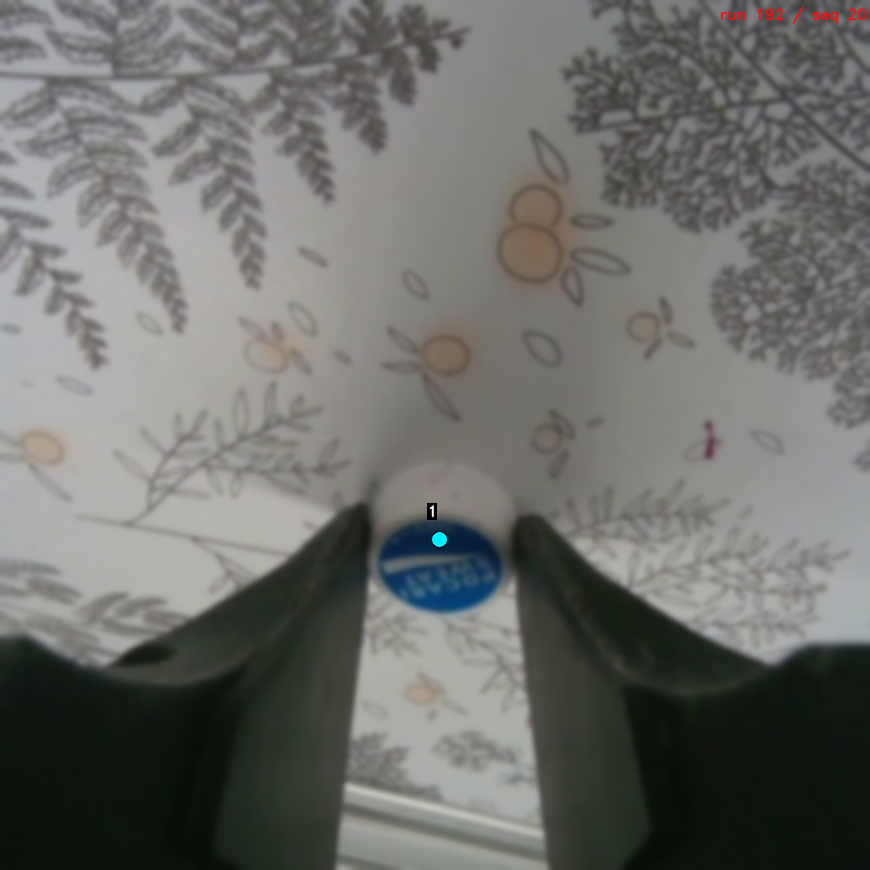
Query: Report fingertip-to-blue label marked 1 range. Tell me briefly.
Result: 1.3cm away.
